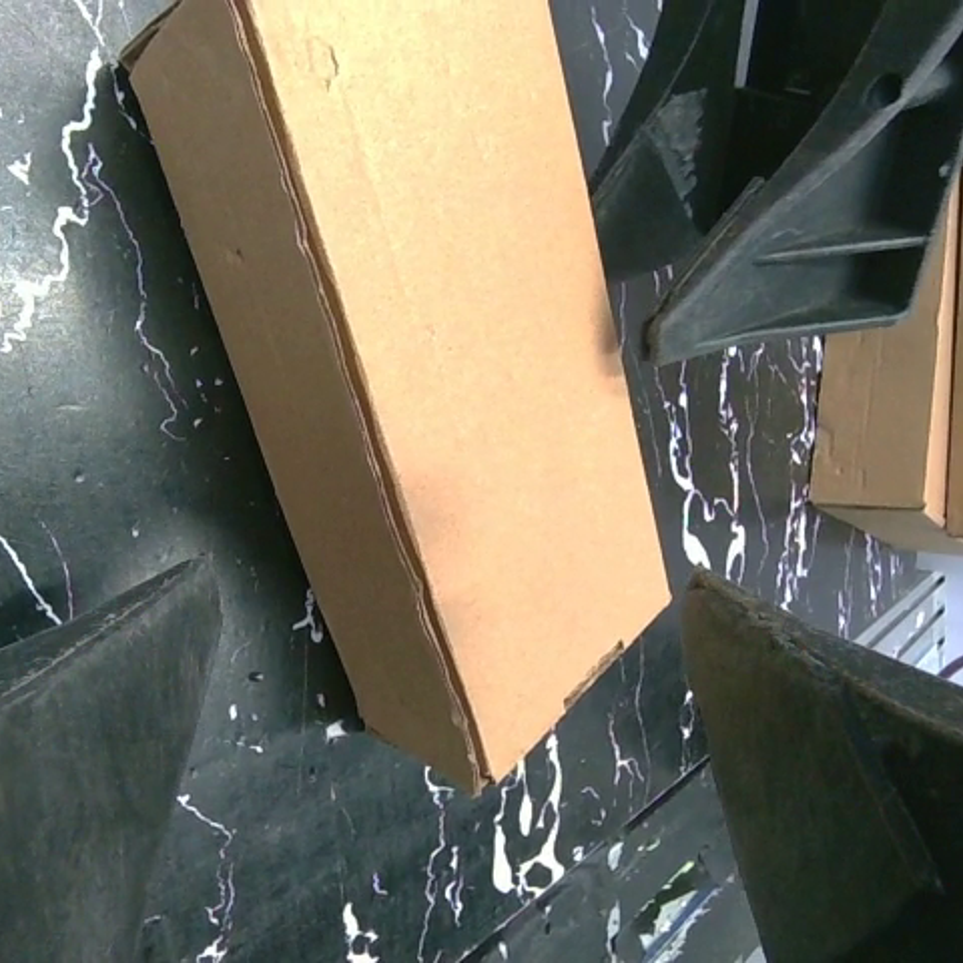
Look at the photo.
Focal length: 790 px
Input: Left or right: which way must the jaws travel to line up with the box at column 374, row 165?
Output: left
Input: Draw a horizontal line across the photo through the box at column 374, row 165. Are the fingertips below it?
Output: yes
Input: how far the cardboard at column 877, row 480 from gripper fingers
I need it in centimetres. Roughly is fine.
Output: 38 cm
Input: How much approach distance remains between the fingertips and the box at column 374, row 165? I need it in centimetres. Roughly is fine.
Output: 7 cm
